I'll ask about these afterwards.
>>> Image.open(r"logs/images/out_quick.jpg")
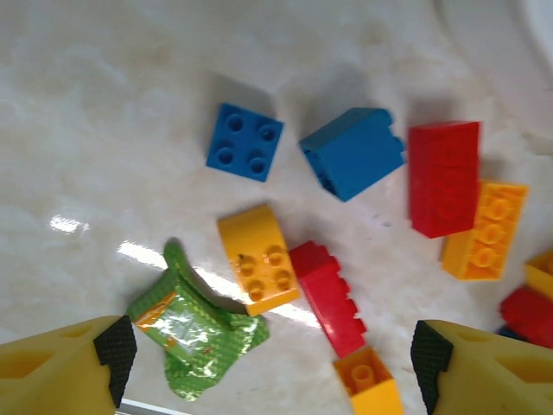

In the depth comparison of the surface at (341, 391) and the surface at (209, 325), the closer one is the surface at (209, 325).
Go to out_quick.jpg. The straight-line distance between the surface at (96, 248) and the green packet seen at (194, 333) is 7.1 cm.
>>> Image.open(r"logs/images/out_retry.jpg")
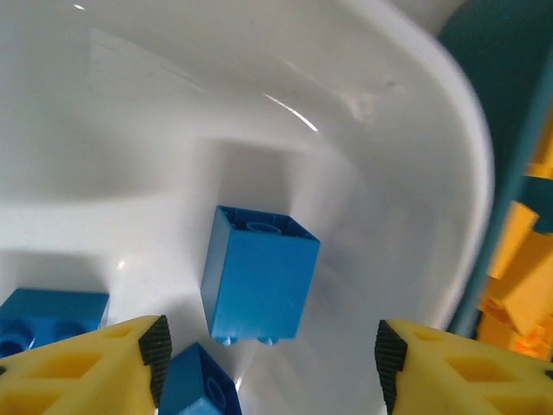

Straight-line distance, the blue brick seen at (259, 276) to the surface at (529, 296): 12.7 cm.
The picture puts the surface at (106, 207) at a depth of 12.2 cm.
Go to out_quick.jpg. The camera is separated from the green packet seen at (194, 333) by 18.9 cm.
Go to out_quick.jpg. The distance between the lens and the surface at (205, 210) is 19.0 cm.
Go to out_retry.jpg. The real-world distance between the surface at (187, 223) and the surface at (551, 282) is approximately 16.5 cm.
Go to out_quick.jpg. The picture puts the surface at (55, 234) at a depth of 17.7 cm.
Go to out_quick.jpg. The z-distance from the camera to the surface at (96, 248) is 18.3 cm.
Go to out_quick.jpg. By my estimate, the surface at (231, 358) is 21.2 cm from the camera.
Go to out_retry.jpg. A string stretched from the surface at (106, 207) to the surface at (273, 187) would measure 6.3 cm.
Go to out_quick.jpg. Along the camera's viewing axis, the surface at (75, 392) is 6.8 cm out.
